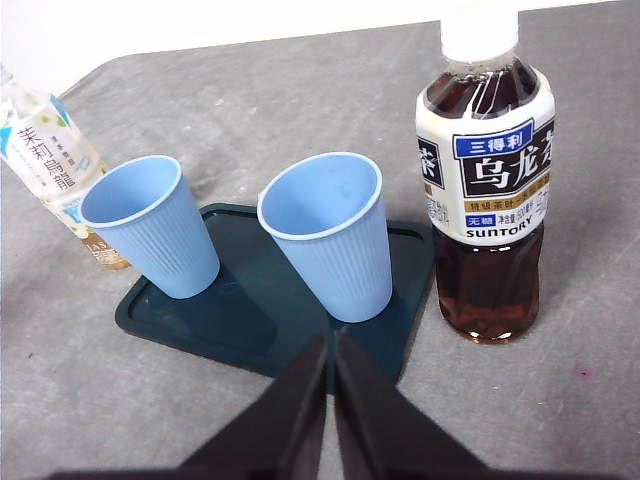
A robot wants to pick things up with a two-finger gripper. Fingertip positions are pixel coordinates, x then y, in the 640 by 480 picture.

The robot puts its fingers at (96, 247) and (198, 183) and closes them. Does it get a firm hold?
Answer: Yes

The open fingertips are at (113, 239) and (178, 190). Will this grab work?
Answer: No

